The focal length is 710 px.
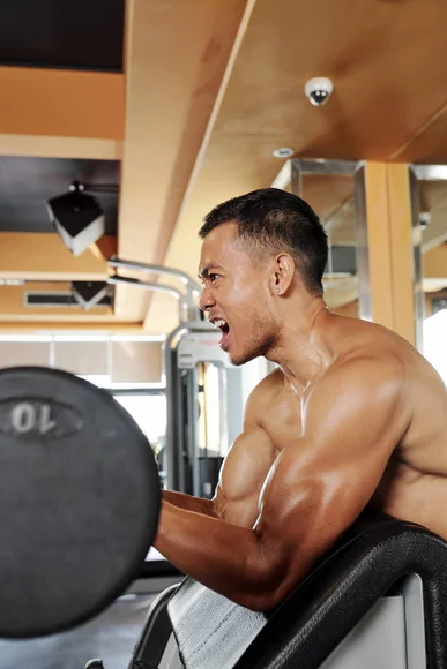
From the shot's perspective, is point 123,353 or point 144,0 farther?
point 123,353

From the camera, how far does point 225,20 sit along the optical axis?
8.33ft

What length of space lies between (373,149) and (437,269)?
2.74ft

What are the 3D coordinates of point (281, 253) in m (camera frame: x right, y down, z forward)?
(0.10, -0.14, 1.18)

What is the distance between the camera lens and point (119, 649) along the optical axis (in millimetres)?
2705

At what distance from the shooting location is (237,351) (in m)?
1.18

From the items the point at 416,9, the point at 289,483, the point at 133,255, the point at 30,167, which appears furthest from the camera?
the point at 133,255

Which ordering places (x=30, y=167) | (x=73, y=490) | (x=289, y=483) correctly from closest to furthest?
(x=73, y=490) < (x=289, y=483) < (x=30, y=167)

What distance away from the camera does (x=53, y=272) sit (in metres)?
6.48

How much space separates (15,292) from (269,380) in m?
7.27

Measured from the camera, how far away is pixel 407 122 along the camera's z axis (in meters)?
2.95

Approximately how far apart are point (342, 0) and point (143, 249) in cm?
366

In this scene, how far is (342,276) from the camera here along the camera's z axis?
3.52m

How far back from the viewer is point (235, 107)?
111 inches

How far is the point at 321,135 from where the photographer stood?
10.2ft

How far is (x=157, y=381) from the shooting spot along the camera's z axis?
33.2ft

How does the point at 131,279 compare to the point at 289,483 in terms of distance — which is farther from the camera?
the point at 131,279

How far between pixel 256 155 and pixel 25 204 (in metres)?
2.80

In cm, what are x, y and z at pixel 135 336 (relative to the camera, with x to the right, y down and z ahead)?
(-122, 2, 984)

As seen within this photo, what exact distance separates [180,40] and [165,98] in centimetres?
49

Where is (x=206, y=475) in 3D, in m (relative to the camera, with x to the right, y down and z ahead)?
(-0.12, 0.98, 4.92)

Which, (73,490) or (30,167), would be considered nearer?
(73,490)

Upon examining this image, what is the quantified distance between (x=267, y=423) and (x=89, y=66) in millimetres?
2726
